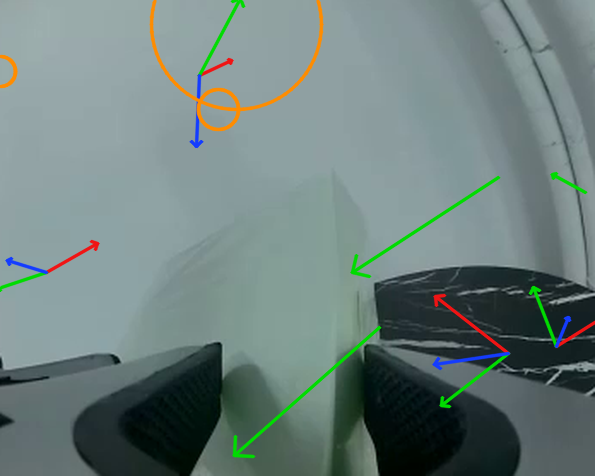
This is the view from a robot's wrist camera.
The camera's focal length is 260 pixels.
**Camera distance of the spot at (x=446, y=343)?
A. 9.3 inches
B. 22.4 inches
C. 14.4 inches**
C.

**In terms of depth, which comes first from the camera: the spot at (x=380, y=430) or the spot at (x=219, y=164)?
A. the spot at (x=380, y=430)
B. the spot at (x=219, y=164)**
A.

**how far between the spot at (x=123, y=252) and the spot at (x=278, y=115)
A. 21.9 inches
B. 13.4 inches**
A.

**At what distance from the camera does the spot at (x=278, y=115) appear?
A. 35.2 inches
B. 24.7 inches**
B.

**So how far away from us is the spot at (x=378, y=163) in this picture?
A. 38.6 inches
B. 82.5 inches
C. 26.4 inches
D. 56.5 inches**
C.

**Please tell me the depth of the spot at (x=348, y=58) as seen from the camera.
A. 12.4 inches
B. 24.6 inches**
B.

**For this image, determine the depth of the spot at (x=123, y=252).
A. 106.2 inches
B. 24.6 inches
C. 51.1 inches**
B.

